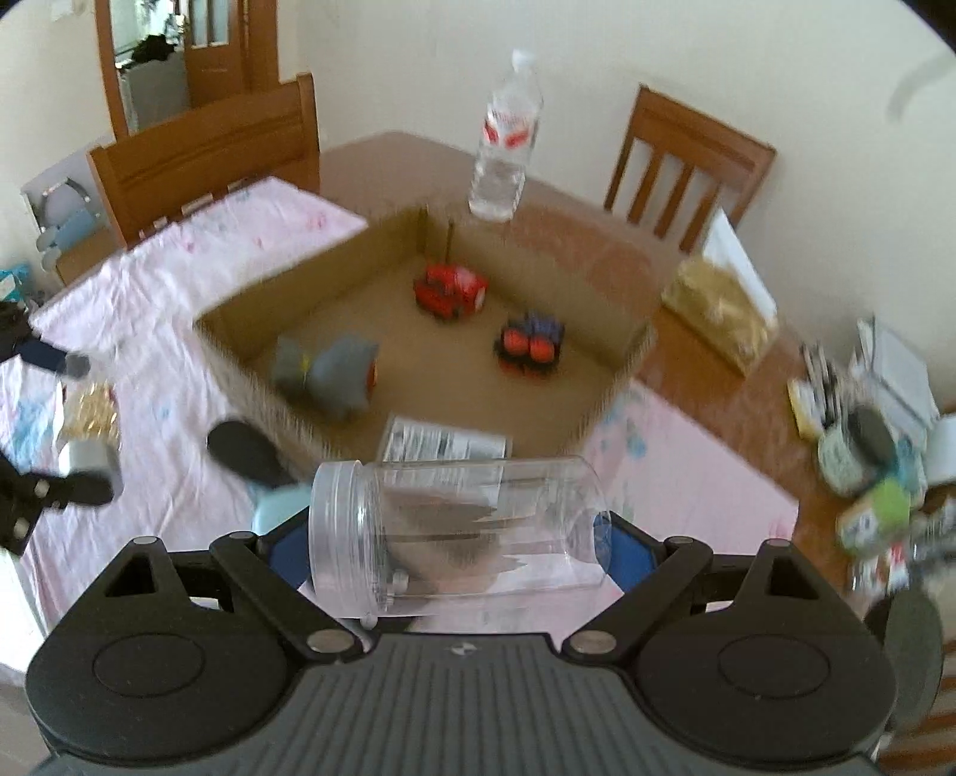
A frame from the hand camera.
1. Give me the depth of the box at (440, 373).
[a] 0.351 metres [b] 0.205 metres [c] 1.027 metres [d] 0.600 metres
[a]
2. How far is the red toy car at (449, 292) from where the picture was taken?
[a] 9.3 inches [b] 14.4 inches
[b]
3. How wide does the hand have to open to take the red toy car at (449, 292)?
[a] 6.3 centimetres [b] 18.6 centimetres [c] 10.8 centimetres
[a]
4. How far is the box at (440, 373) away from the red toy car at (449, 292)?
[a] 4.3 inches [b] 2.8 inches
[b]
